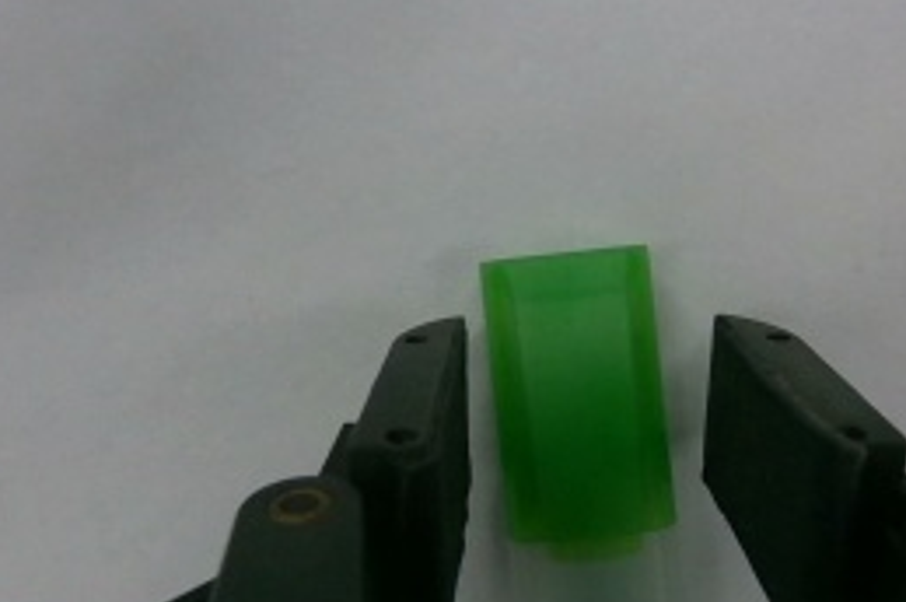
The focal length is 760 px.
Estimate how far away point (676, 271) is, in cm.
11.8
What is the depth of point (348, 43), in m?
0.116
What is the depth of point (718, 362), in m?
0.093
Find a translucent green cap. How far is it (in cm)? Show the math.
Location: (571, 320)
Endpoints: (564, 257), (592, 539)
Size in the image = √((592 - 564)² + (539 - 257)²) = 283 px
Actual size ≈ 4.1 cm
Distance = focal length · actual size / size in the image = 760 · 4.1 / 283 = 11.0 cm
